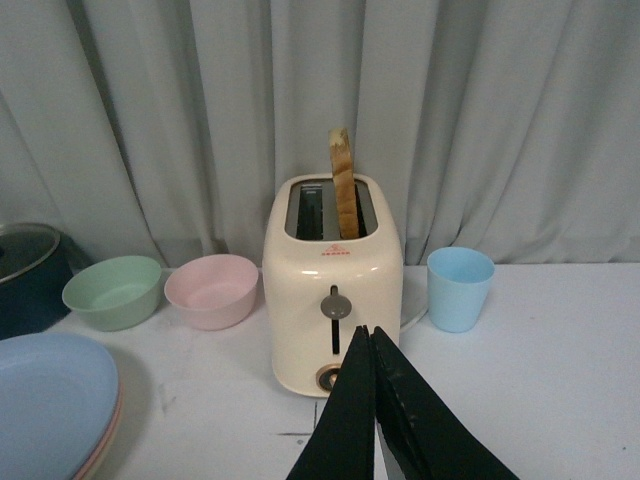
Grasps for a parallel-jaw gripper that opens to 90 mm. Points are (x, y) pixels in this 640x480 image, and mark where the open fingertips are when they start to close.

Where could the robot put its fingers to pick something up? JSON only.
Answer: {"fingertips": [[418, 275], [497, 291]]}

